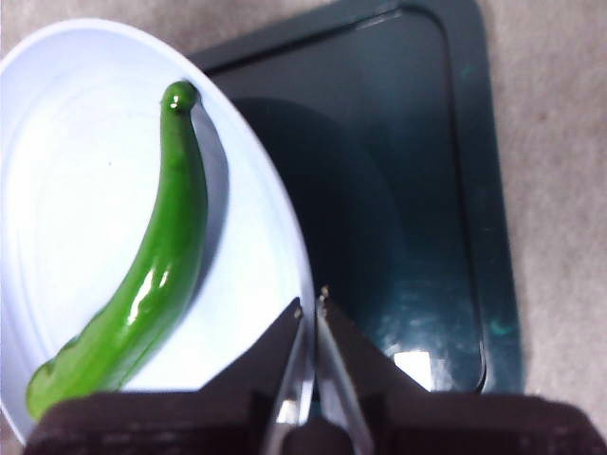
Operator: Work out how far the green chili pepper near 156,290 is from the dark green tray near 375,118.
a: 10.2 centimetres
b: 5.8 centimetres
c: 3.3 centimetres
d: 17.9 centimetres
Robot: a
